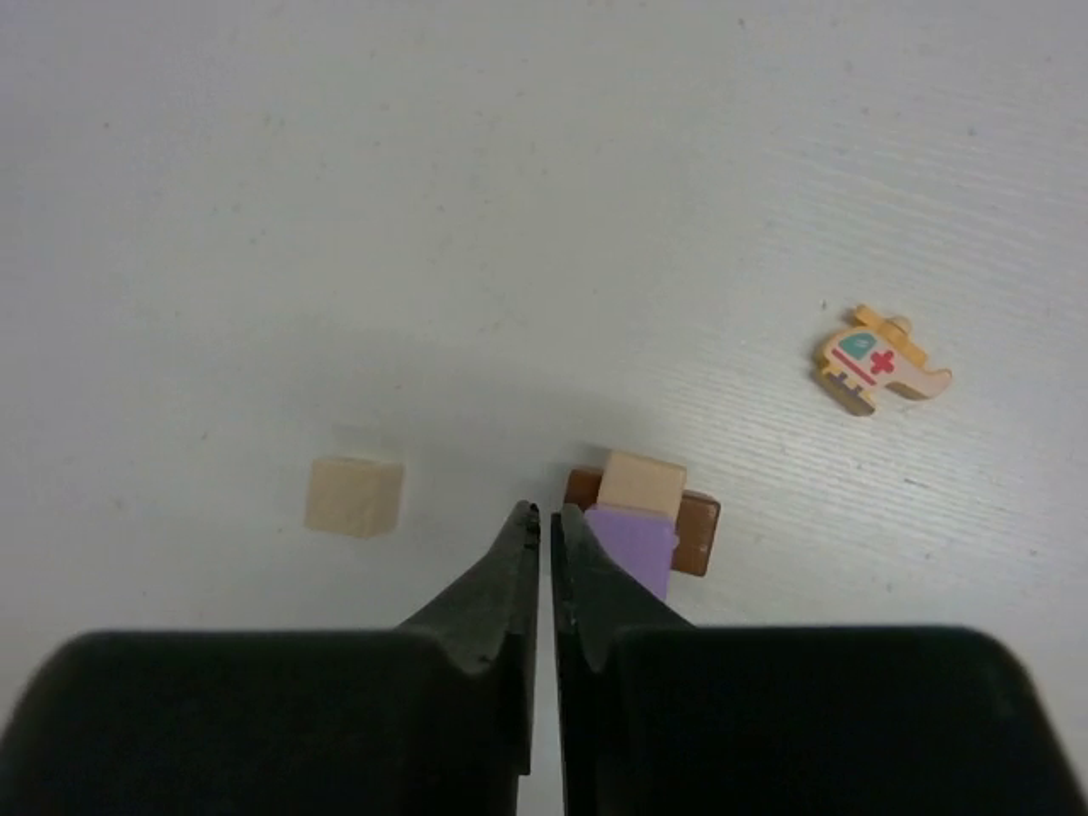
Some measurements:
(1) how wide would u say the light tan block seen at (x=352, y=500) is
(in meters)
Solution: Roughly 0.04 m.
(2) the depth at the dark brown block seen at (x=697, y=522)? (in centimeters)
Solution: Roughly 25 cm.
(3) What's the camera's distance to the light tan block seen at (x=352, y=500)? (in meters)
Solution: Roughly 0.27 m.
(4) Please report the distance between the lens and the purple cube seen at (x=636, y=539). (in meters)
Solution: Roughly 0.23 m.
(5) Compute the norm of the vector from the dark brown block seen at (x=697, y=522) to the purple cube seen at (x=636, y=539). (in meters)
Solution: Roughly 0.04 m.
